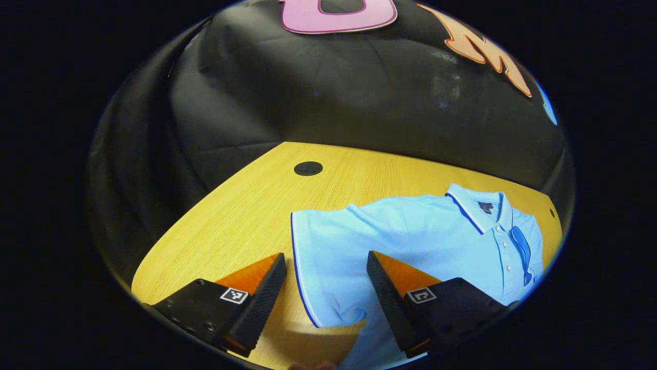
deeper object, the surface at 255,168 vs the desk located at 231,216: the surface at 255,168
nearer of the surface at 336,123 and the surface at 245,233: the surface at 245,233
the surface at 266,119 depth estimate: 34.5cm
